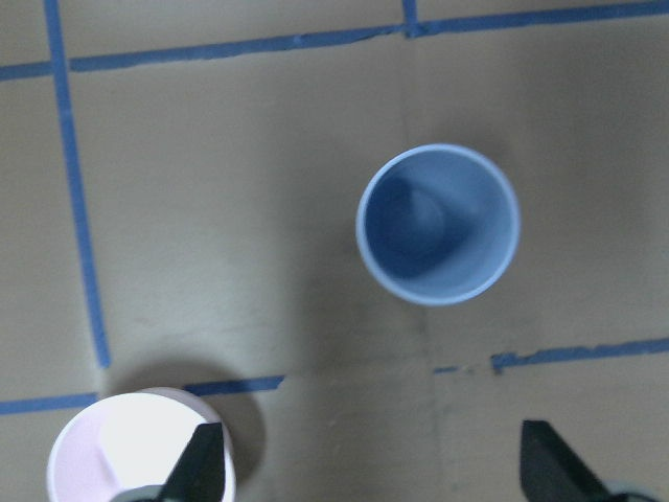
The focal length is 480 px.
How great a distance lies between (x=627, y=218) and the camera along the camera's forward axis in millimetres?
338

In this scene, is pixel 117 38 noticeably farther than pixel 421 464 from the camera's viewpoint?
No

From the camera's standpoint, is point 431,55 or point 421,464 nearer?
point 431,55

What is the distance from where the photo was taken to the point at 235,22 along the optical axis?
32.9 centimetres

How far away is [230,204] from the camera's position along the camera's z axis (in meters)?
0.340

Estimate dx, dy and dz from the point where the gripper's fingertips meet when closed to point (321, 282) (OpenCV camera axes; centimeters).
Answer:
(-2.4, -3.5, 18.3)

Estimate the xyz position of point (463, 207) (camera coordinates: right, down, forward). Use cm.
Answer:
(7.9, -2.7, 30.8)

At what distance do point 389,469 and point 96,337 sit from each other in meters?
0.233

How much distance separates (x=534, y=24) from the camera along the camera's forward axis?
0.328m

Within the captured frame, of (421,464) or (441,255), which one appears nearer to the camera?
(441,255)

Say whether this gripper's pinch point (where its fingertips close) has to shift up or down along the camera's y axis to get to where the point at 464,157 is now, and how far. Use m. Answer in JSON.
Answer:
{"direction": "up", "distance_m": 0.105}

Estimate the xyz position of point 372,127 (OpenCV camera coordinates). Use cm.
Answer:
(2.3, -8.5, 33.5)

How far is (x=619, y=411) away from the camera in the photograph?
349 millimetres

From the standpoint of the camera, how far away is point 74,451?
32.8cm

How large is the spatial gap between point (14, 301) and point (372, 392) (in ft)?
0.873

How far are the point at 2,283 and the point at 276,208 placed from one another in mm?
204

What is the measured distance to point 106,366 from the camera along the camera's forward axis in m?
0.349

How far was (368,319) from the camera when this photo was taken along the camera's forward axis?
0.346m

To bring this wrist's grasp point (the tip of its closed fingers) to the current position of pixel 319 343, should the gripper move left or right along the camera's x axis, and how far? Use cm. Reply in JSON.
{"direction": "left", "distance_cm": 2.6}

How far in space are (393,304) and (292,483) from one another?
15.2 cm

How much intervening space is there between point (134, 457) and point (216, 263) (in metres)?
0.155

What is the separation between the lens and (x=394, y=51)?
33.0 cm

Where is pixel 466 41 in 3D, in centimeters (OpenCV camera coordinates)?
(8.7, -14.2, 32.9)

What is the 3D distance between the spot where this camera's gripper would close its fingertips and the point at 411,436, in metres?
0.211

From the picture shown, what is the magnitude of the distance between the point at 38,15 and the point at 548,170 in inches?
14.48
